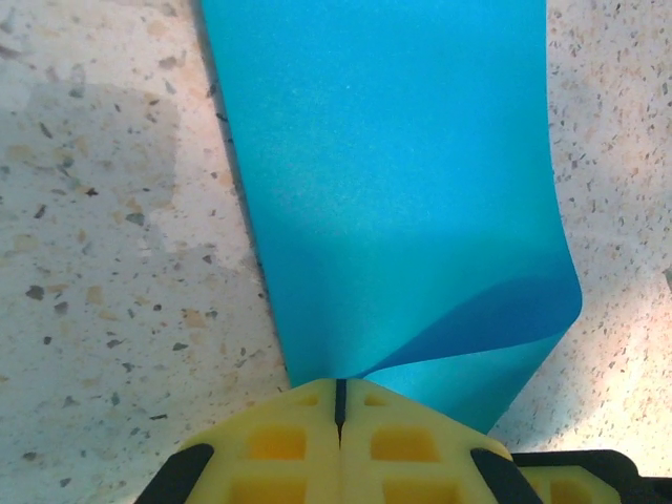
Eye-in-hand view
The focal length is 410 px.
For this image, is the camera closer to point [636, 245] or not, when compared with point [87, 315]? No
Taking depth into account, what's the distance between point [595, 111] and point [61, 319] (centimeters)? Digits only. 16
Tell me if point [582, 33] is farther away than point [61, 319]. Yes
Less than 18 cm between the lens and point [595, 111]? Yes
what is distance of point [225, 391] to the camera
Report lengths in centimeters. Digits only. 9
